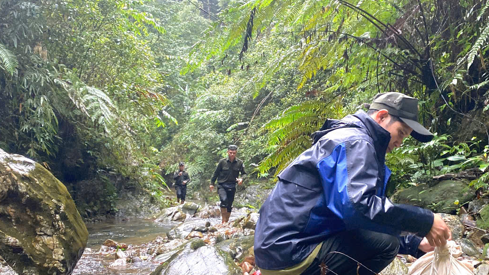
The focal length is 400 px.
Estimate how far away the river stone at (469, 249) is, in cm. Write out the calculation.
Endpoints: (460, 238), (477, 258)
Actual size ~ 22.7 cm
Size in the image = sqrt((477 - 460)**2 + (258 - 238)**2) = 26 px
Depth = focal length * actual size / size in the image = 400 * 22.7 / 26 = 349.2 cm
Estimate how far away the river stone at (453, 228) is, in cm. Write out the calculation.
Endpoints: (440, 213), (455, 240)
Actual size ~ 30.5 cm
Size in the image = sqrt((455 - 440)**2 + (240 - 213)**2) = 31 px
Depth = focal length * actual size / size in the image = 400 * 30.5 / 31 = 393.5 cm
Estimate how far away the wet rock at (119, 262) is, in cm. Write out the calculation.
Endpoints: (110, 263), (127, 262)
Actual size ~ 24.2 cm
Size in the image = sqrt((127 - 110)**2 + (263 - 262)**2) = 17 px
Depth = focal length * actual size / size in the image = 400 * 24.2 / 17 = 569.4 cm
